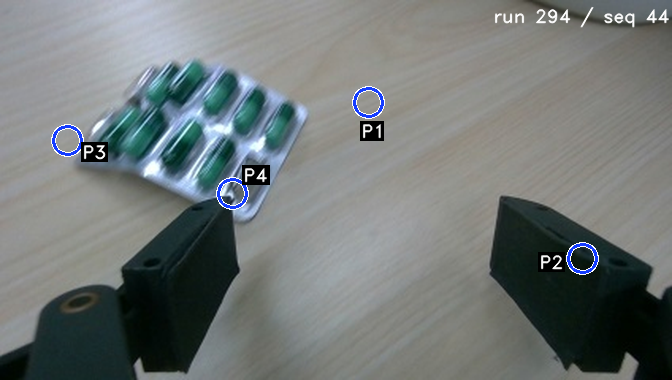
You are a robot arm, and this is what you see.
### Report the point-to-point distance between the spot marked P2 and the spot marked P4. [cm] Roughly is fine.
10 centimetres

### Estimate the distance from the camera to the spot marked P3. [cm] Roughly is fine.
14 centimetres

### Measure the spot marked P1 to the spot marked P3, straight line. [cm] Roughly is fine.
13 centimetres

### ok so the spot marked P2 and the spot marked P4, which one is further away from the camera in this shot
the spot marked P4

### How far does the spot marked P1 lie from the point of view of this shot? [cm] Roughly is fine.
15 centimetres

